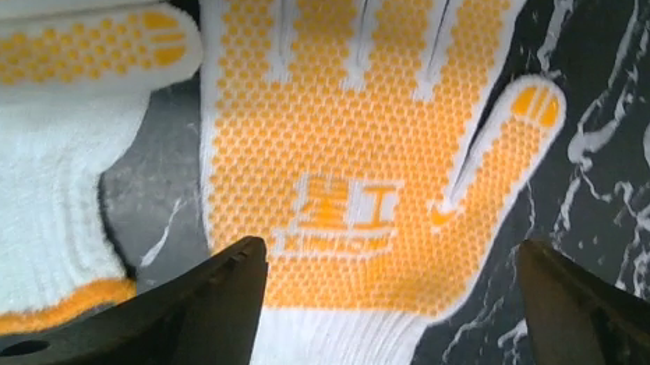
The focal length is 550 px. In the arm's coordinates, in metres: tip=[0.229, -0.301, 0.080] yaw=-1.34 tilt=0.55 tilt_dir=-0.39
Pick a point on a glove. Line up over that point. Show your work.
Glove: pixel (350, 73)
Where the gripper would land: (337, 166)
Gap right in the image ≈ 0.006 m
Gap up in the image ≈ 0.035 m
Image right, in the arm's axes = (cos(yaw), sin(yaw)) = (cos(-1.34), sin(-1.34)) = (0.229, -0.973)
Image up, in the arm's axes = (-sin(yaw), cos(yaw)) = (0.973, 0.229)
Move = gap right × image right + gap up × image up = 0.006 × (0.229, -0.973) + 0.035 × (0.973, 0.229) = (0.035, 0.002) m
New position = tip + move = (0.229, -0.301) + (0.035, 0.002) = (0.264, -0.299) m
Length of the move = √(0.035² + 0.002²) = 0.035 m
Lined up to begin with (within 0.02 m)? 0.035 ≥ 0.02, so no
